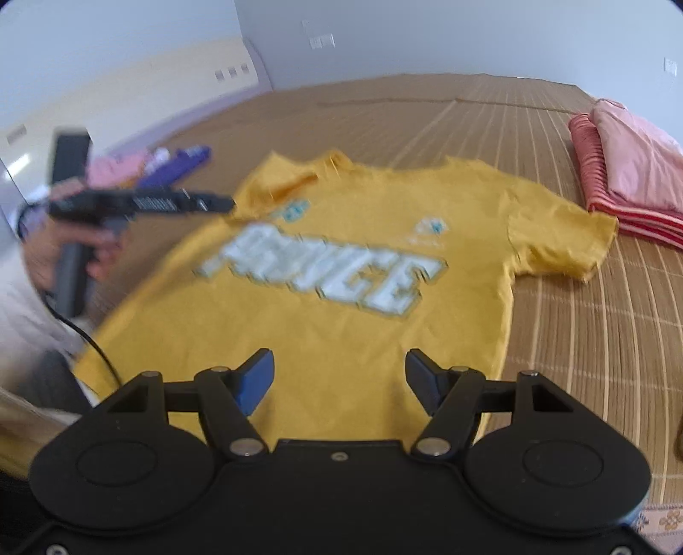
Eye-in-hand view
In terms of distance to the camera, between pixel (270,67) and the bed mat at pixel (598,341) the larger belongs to pixel (270,67).
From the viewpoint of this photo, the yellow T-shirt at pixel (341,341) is two hundred six millimetres away.
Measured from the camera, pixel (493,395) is eighty-two millimetres away.
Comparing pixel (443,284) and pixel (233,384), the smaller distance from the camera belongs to pixel (233,384).
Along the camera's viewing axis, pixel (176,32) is one thousand two hundred forty-seven millimetres out.
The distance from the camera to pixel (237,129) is nine hundred eighteen millimetres.
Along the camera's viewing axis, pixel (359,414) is one hundred sixty-four millimetres out.
